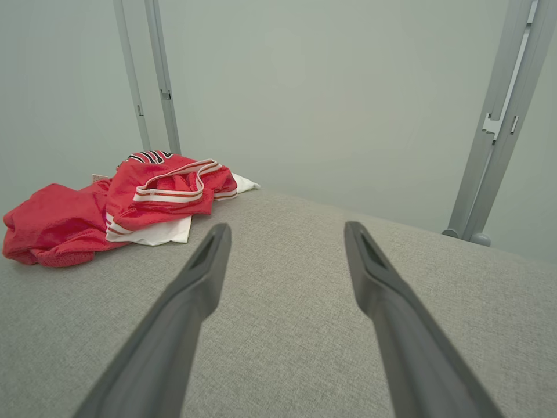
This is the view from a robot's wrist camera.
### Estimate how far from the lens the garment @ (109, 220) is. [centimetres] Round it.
36

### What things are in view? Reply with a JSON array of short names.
["crumpled cloth", "gripper fingers", "flat surface", "wall panels", "metal posts"]

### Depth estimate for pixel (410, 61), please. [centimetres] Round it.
57

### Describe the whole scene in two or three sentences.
A crumpled heap of red fabric with white stripes and some white cloth lies on the left of a plain grey, fine-textured surface. Behind it are pale panels and grey metal posts. Dark gripper fingers reach in from the bottom of the view.

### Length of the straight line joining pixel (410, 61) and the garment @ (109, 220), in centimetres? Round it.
61

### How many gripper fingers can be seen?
Two

